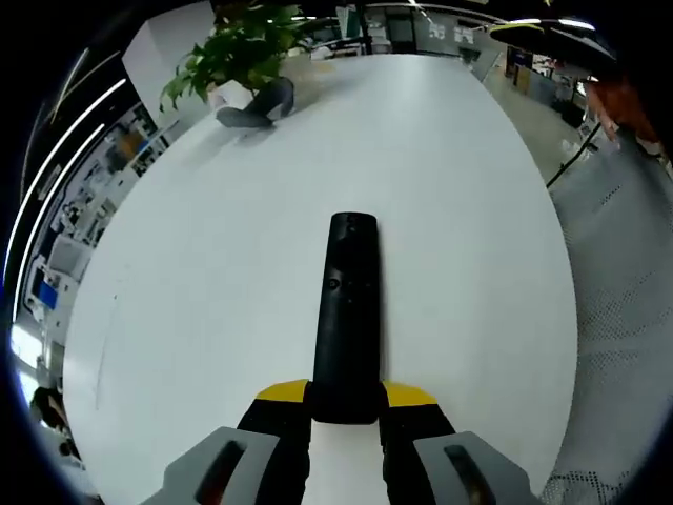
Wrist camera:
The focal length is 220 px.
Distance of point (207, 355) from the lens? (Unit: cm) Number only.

15.3

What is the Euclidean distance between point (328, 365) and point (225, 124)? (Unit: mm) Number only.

423

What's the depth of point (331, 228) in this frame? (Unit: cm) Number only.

16.3

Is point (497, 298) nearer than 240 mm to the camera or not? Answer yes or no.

yes

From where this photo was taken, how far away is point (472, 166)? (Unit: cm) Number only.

20.4

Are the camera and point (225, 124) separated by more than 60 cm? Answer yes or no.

no

